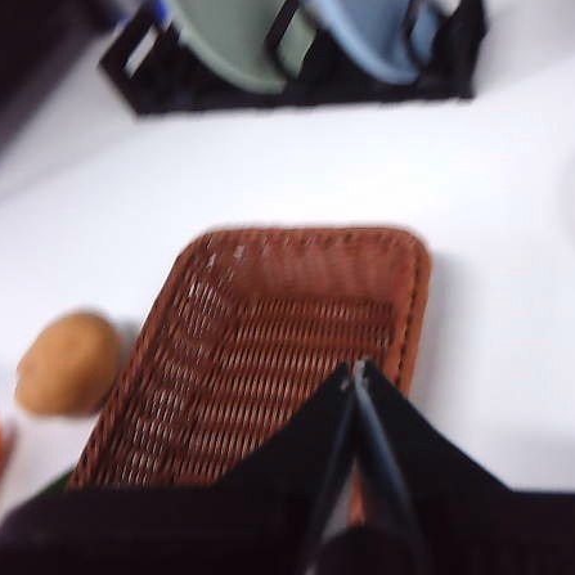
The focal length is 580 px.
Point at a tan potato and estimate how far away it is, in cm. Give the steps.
Pixel: (67, 369)
Opposite edges: (67, 314), (67, 414)
Size in the image = 414 - 314 = 100 px
True size ~ 7.5 cm
Depth = focal length * true size / size in the image = 580 * 7.5 / 100 = 43.5 cm
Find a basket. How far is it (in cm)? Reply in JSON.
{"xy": [259, 310], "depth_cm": 45.9}
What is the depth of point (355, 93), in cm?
58.8
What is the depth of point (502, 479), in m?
0.347
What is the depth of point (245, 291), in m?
0.468
